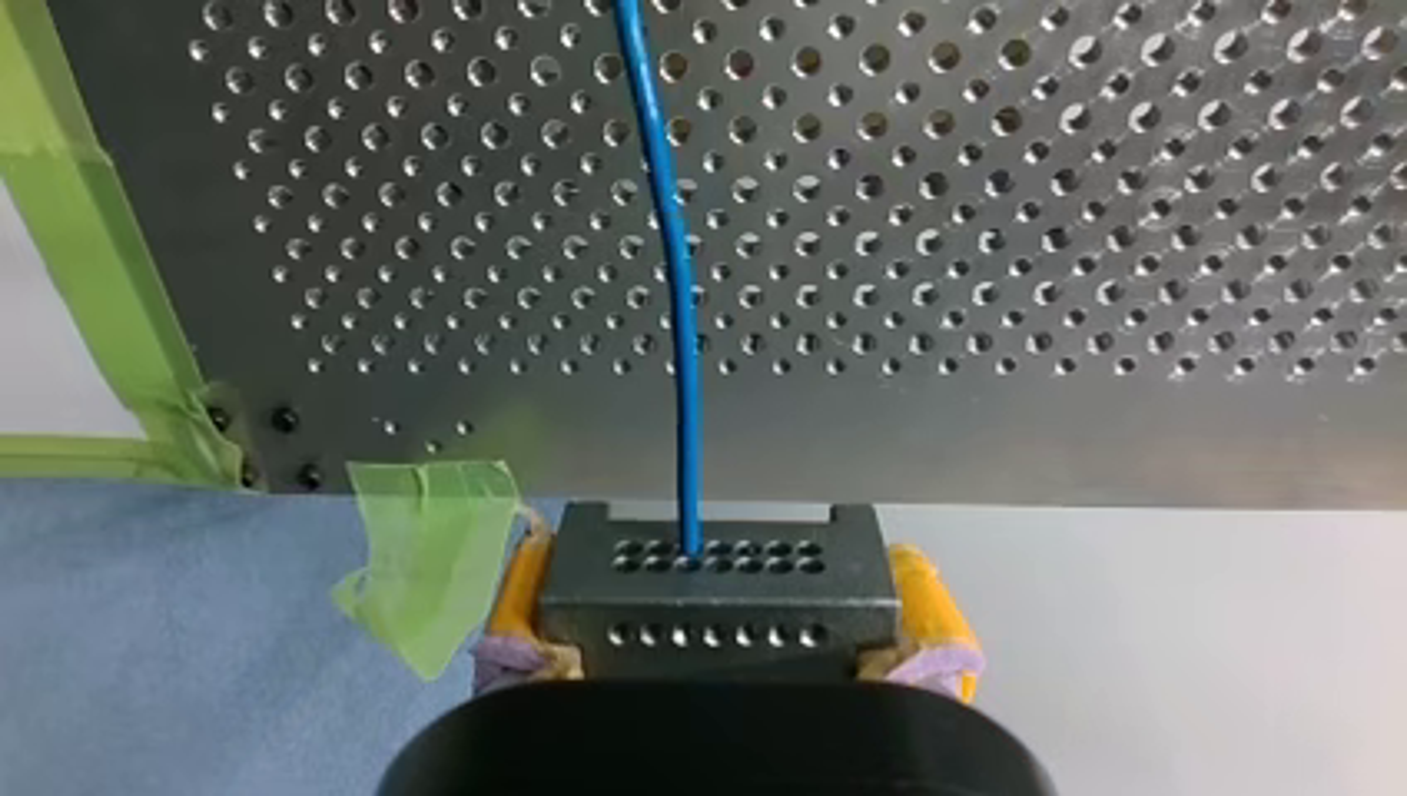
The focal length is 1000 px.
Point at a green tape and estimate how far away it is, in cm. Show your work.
Position in the image: (436, 505)
Edges: (410, 666), (437, 465)
Apparent size = √((437 − 410)² + (666 − 465)²) = 203 px
True size ≈ 8.5 cm
Depth = focal length × true size ÷ apparent size = 1000 × 8.5 ÷ 203 = 41.9 cm
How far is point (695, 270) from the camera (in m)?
0.347
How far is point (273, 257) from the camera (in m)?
0.361
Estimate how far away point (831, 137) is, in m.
0.314
